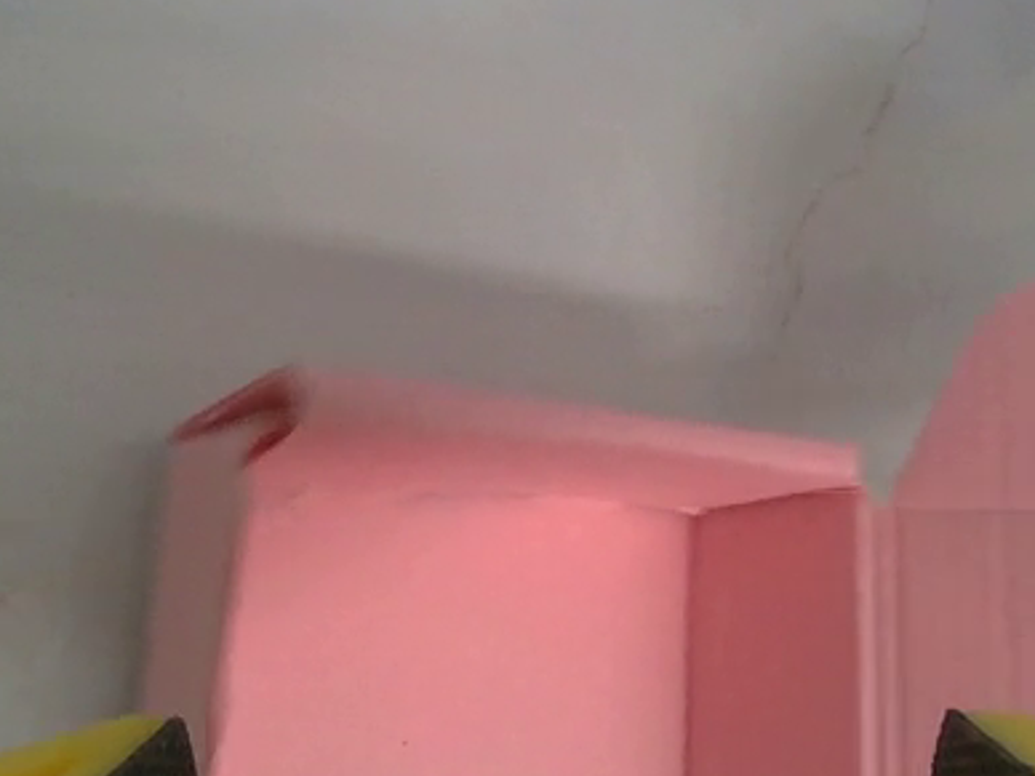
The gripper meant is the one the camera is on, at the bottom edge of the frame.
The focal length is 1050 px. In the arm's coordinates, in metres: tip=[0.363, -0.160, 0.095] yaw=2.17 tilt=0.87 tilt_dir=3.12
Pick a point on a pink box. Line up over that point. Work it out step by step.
Pink box: pixel (561, 697)
Going straight down, the gripper lands at: (271, 706)
Error right in the picture ≈ 0.052 m
Error up in the picture ≈ -0.002 m
Picture right, in the arm's axes = (cos(yaw), sin(yaw)) = (cos(2.17), sin(2.17)) = (-0.564, 0.826)
Picture up, in the arm's axes = (-sin(yaw), cos(yaw)) = (-0.826, -0.564)
Move = error right · picture right + error up · picture up = 0.052 · (-0.564, 0.826) + (-0.002) · (-0.826, -0.564) = (-0.028, 0.044) m
Goal = tip + move = (0.363, -0.160) + (-0.028, 0.044) = (0.335, -0.116) m
Length of the move = √((-0.028)² + 0.044²) = 0.052 m
Lined up before the move (within 0.02 m)? 0.052 ≥ 0.02, so no
